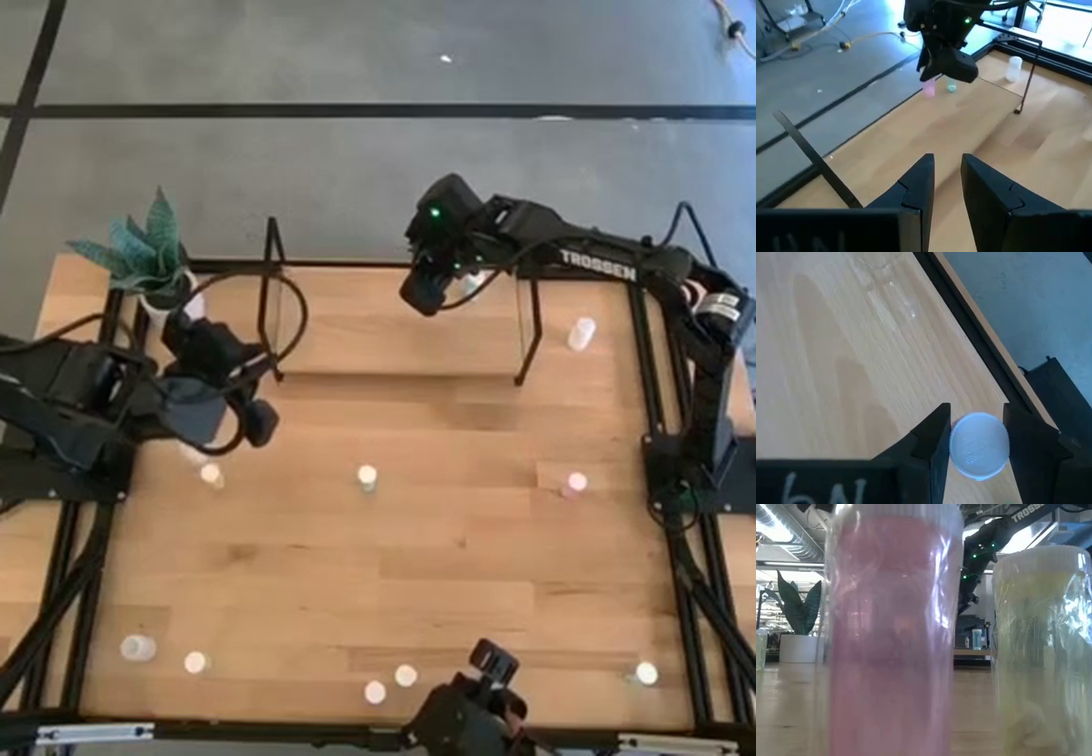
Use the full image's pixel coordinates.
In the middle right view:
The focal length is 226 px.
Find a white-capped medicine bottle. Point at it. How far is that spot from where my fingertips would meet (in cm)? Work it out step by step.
Where the fingertips would meet: at (974, 415), depth ≈ 10.9 cm
White-capped medicine bottle: at (979, 446), depth ≈ 8.9 cm
Ahead = object depth - fingertip depth = 8.9 - 10.9 = -2.0 cm
Right of the fingertips ≈ 0.0 cm
Down from the fingertips ≈ 0.9 cm
Straight-line distance = sqrt(ahead^2 + right^2 + down^2) = sqrt((-2.0)^2 + 0.0^2 + 0.9^2) = 2.2 cm
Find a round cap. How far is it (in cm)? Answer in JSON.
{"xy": [955, 444], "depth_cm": 8.8}
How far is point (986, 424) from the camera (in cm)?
9.1
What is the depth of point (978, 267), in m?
1.29
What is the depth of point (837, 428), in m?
0.17
